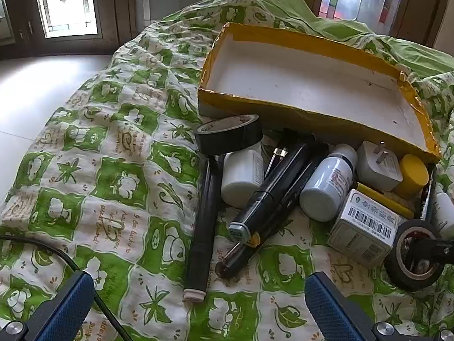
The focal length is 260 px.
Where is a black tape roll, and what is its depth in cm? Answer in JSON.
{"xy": [227, 135], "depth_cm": 19.3}
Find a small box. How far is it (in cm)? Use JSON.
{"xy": [362, 233], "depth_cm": 14.9}
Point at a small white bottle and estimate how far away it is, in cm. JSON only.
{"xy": [323, 195], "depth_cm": 17.7}
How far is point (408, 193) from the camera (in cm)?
20.3
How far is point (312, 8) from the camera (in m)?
0.828
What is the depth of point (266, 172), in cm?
20.6
